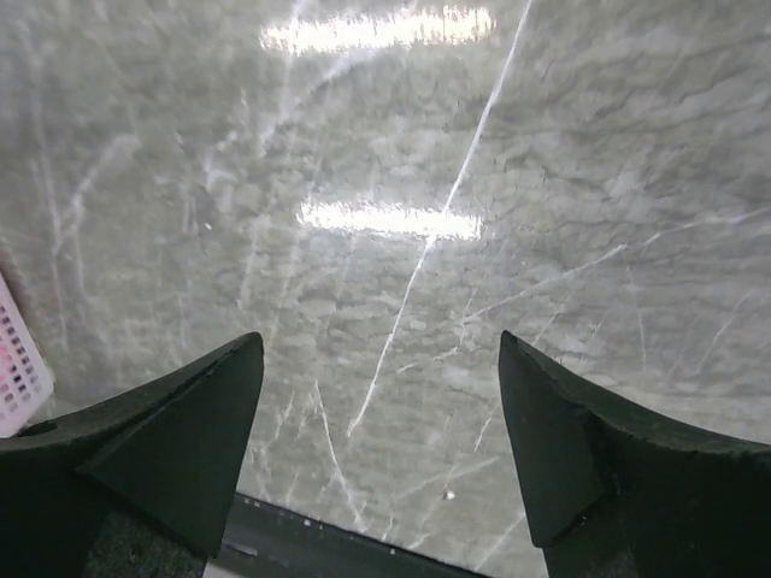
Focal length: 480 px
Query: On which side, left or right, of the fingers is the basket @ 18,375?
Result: left
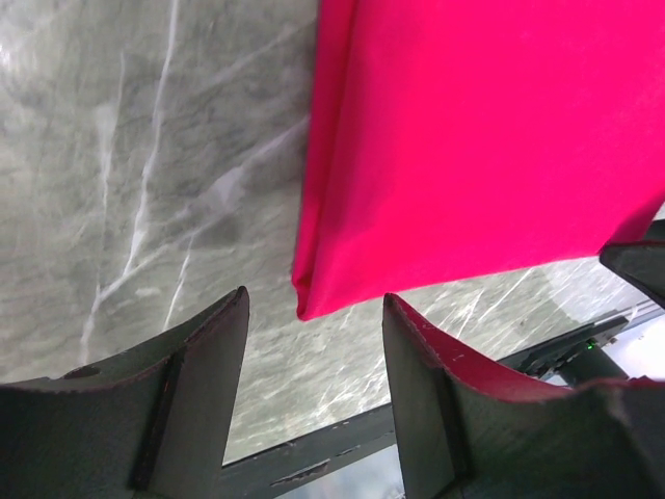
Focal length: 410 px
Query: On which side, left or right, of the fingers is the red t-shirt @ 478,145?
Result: right
